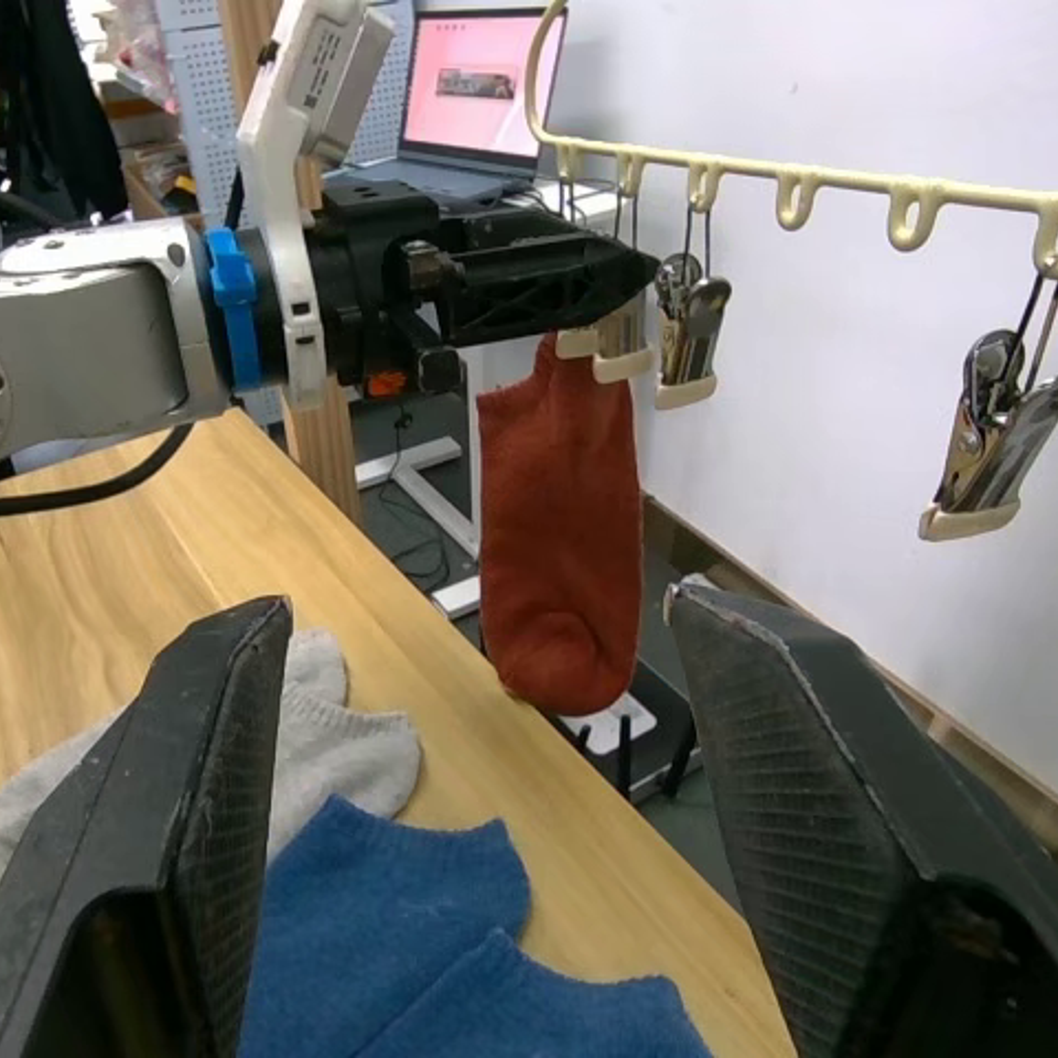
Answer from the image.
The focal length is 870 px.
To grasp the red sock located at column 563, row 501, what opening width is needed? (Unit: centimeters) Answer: 7 cm
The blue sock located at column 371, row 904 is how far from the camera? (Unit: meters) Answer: 0.33 m
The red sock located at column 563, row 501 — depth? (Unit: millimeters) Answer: 362 mm
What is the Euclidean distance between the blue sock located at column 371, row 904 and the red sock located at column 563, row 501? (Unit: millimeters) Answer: 176 mm
